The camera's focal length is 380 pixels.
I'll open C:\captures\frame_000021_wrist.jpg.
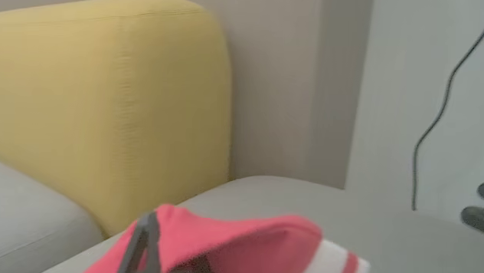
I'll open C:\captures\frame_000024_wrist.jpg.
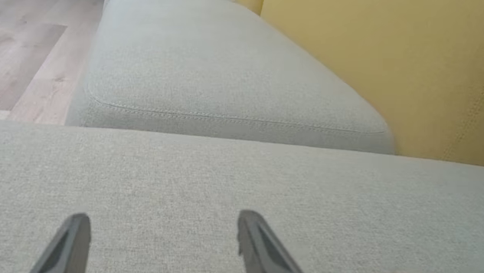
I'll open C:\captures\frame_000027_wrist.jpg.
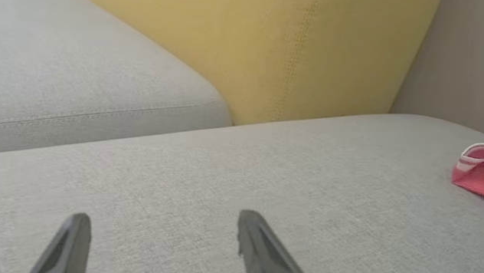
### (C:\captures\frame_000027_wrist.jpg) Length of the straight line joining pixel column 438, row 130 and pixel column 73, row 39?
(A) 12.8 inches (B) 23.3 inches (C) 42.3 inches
B

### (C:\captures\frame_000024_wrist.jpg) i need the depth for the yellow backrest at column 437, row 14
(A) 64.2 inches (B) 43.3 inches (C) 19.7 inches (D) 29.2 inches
D

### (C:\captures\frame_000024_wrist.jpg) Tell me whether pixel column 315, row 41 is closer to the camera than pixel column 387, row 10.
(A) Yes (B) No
B

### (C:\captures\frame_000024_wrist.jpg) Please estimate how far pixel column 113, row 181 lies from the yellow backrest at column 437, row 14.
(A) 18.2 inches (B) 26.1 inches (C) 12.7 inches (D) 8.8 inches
B

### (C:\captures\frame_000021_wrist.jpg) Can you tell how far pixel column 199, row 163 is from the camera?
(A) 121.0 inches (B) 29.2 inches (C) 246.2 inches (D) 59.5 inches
B

